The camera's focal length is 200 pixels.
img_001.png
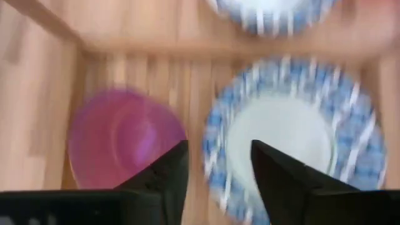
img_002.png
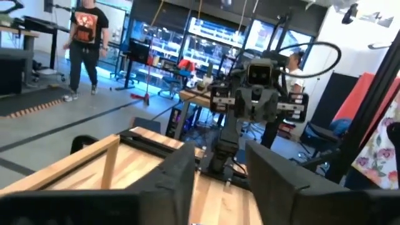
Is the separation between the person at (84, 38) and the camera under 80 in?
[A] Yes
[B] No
[B]
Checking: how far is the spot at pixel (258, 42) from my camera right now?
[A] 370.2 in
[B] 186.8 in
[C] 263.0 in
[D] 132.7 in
[B]
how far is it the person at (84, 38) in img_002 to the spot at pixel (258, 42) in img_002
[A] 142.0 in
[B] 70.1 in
[A]
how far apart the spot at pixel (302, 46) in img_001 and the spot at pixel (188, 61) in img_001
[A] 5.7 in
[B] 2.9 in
[A]
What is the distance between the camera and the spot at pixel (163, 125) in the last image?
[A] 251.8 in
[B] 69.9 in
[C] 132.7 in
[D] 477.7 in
[C]
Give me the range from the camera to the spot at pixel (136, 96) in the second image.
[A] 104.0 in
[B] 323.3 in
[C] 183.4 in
[C]
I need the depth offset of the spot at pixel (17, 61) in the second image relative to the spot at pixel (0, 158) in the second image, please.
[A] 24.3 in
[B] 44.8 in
[B]
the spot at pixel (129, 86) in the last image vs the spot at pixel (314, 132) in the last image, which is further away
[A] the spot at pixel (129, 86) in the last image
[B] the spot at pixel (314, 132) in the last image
[A]
